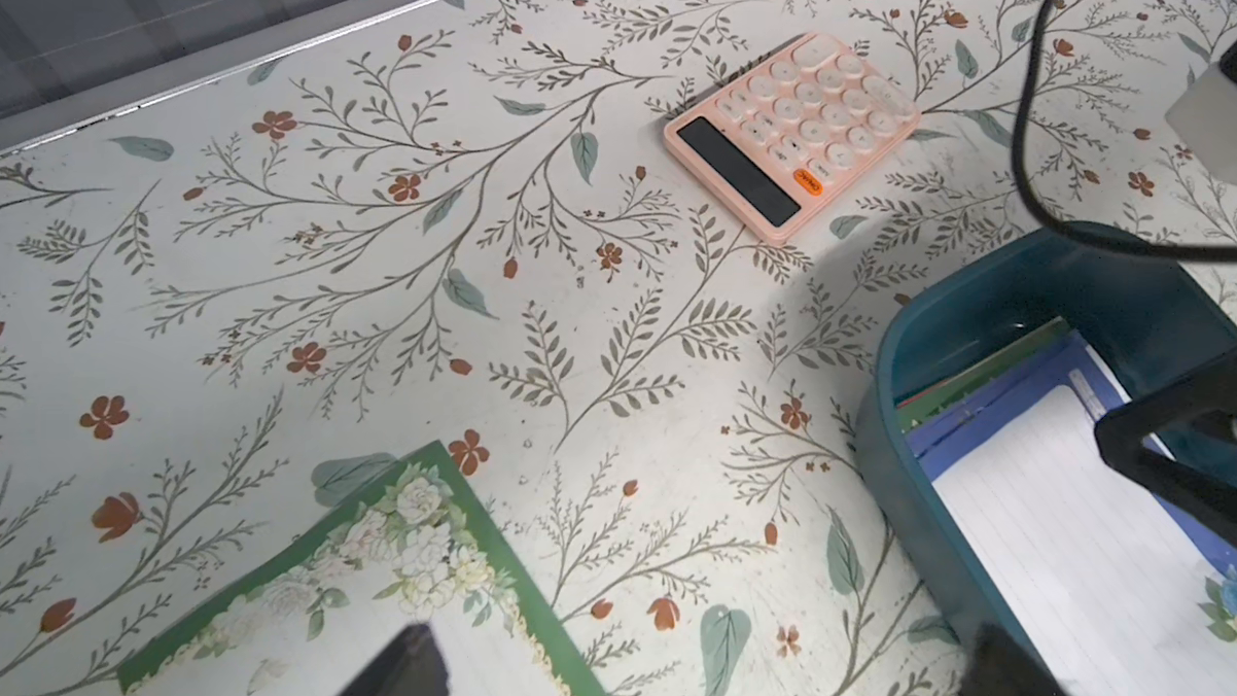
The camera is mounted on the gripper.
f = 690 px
Tell me the distance from the viewpoint to the pink calculator at x=792, y=131. Reply in plain English.

Relative to the camera, the pink calculator at x=792, y=131 sits at a depth of 37.7 cm.

How wide does the pink calculator at x=792, y=131 measure? Reply in plain English.

Edge to edge, the pink calculator at x=792, y=131 spans 8.5 cm.

